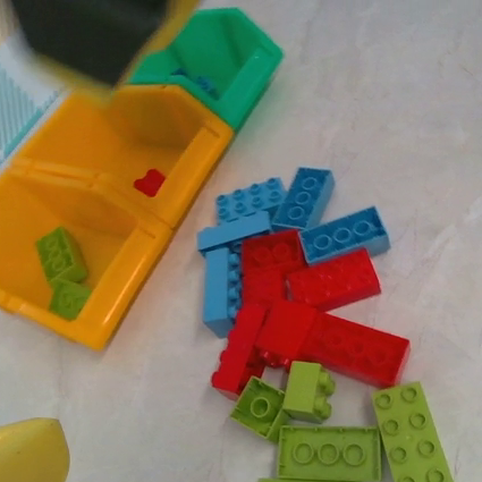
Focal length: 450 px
If this photo were mirrored left to right, would the lime green lego at (419, 465) end up on the right half?
no
Suppose the lime brick at (310, 385) was accidentally set down in the lime green lego at (419, 465)'s spot. To return it, should it go left or right in this view?
left
Does dragging the red lego at (343, 280) leftward take it away from the middle of the image?
no
